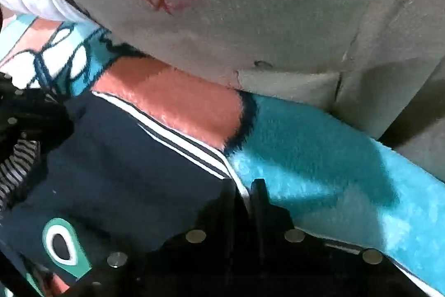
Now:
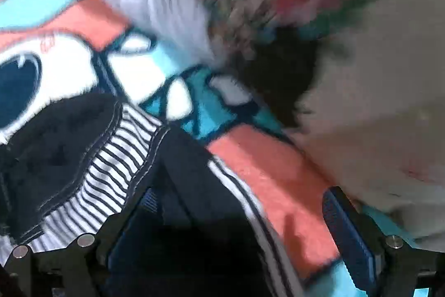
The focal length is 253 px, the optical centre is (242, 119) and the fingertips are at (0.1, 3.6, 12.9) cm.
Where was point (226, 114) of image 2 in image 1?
[110, 56]
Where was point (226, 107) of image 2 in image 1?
[112, 50]
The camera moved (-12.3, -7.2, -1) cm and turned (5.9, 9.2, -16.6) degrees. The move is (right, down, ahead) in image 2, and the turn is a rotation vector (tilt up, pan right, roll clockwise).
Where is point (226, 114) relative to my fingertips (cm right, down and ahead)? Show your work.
Same point in image 1: (110, 56)
Lens distortion: too large to triangulate
Estimated depth ≈ 20.1 cm
Right of the camera = (x - centre x) · depth / focal length = (226 - 242) · 20.1 / 253 = -1.3 cm
Down from the camera = (y - centre y) · depth / focal length = (114 - 119) · 20.1 / 253 = -0.4 cm
Offset = (right, down, depth) - fingertips = (-1.3, -0.4, 20.1) - (0.1, 3.6, 12.9) = (-1.4, -4.0, 7.2) cm
Is that point where the fingertips would close? no
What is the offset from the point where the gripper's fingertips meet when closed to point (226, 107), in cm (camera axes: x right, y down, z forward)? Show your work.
Same point in image 1: (112, 50)
Lens distortion: too large to triangulate
Estimated depth ≈ 20.6 cm
Right of the camera = (x - centre x) · depth / focal length = (226 - 242) · 20.6 / 253 = -1.3 cm
Down from the camera = (y - centre y) · depth / focal length = (107 - 119) · 20.6 / 253 = -1.0 cm
Offset = (right, down, depth) - fingertips = (-1.3, -1.0, 20.6) - (0.1, 3.6, 12.9) = (-1.4, -4.6, 7.7) cm
Is that point where the fingertips would close? no
